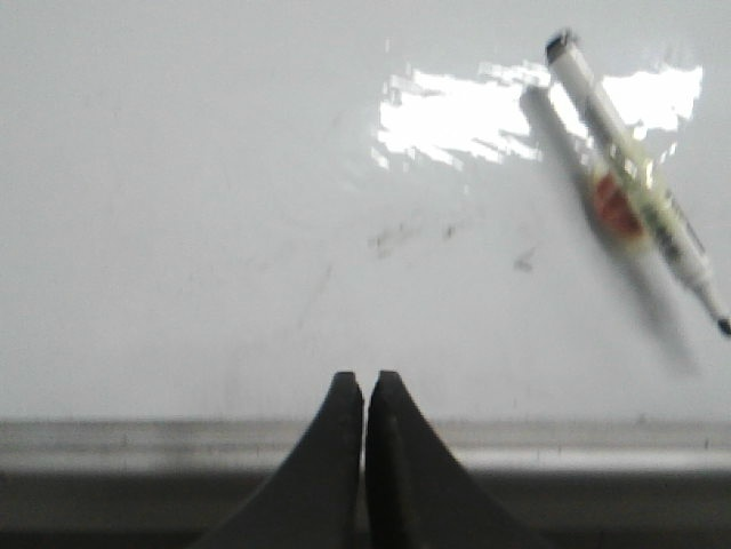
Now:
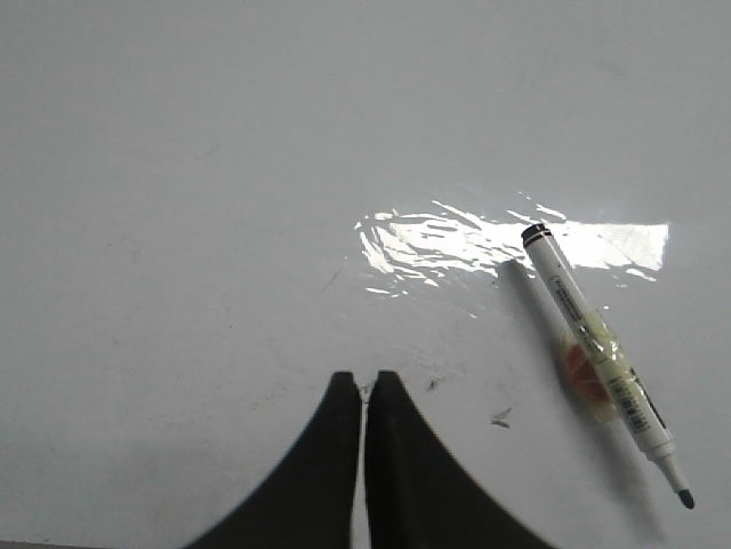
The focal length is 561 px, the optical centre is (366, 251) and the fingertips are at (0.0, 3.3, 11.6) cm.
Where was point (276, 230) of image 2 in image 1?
[267, 72]
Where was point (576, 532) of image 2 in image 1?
[603, 373]
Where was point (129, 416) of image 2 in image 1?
[135, 285]
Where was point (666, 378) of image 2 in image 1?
[706, 202]
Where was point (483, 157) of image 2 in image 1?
out of view
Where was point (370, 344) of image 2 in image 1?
[380, 195]
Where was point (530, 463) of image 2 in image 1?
[555, 304]
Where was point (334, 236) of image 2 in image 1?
[331, 73]
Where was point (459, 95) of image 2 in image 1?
out of view
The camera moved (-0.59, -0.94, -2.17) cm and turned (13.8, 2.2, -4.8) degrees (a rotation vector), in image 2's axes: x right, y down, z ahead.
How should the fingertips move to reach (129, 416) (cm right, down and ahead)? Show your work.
In image 1: (135, 285)
Lens distortion: small
Corrected for the turn = (135, 285) rotated by (-13.8, -2.2, 4.8) degrees = (91, 405)
Disparity in x = 91 - 129 = -38 px
Pixels from centre = 91 - 366 = -275 px
Depth = (focal length * move right - pixels from centre * move ahead) / disparity = (561 * (-0.59) - (-275) * (-2.17)) / (-38) = (-330.99 - 596.75) / (-38) = -927.74 / (-38) = 24.4 cm
Right of the camera = (x - centre x) * depth / focal length = (129 - 366) * 24.4 / 561 = -10.3 cm
Down from the camera = (y - centre y) * depth / focal length = (416 - 251) * 24.4 / 561 = 7.2 cm
Offset = (right, down, depth) - fingertips = (-10.3, 7.2, 24.4) - (0.0, 3.3, 11.6) = (-10.3, 3.9, 12.8) cm
Between the fingers? no
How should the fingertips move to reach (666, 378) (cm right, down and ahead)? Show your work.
In image 1: (706, 202)
Lens distortion: small
Corrected for the turn = (706, 202) rotated by (-13.8, -2.2, 4.8) degrees = (679, 365)
Disparity in x = 679 - 666 = 13 px
Pixels from centre = 679 - 366 = 313 px
Depth = (focal length * move right - pixels from centre * move ahead) / disparity = (561 * (-0.59) - 313 * (-2.17)) / 13 = (-330.99 - (-679.21)) / 13 = 348.22 / 13 = 26.8 cm
Right of the camera ≈ 14.2 cm
Down from the camera ≈ 5.9 cm
Offset = (right, down, depth) - fingertips = (14.2, 5.9, 26.8) - (0.0, 3.3, 11.6) = (14.2, 2.6, 15.2) cm
Between the fingers? no
